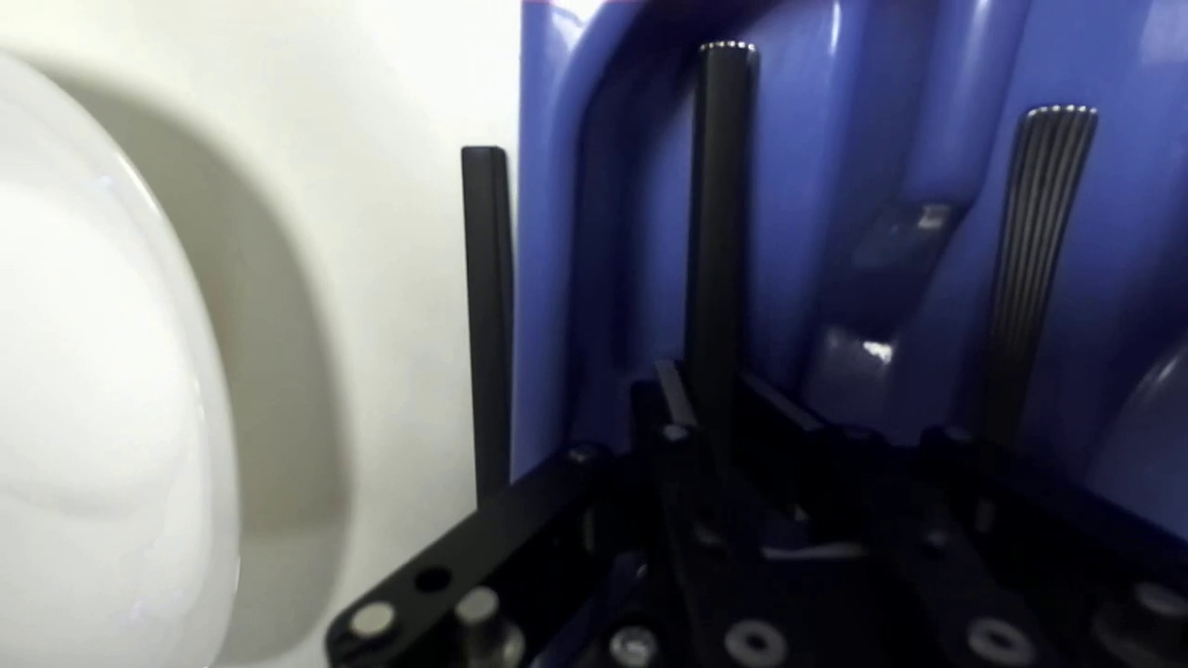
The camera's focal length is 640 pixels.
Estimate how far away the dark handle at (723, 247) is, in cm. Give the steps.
True span ~ 1.3 cm
Edge pixels: (688, 246), (745, 249)
Apparent span = sqrt((745 - 688)**2 + (249 - 246)**2) = 57 px
Distance = focal length * true span / apparent span = 640 * 1.3 / 57 = 14.6 cm
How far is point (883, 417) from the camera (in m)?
0.167
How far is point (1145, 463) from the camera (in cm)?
15.0
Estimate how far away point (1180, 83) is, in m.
0.127
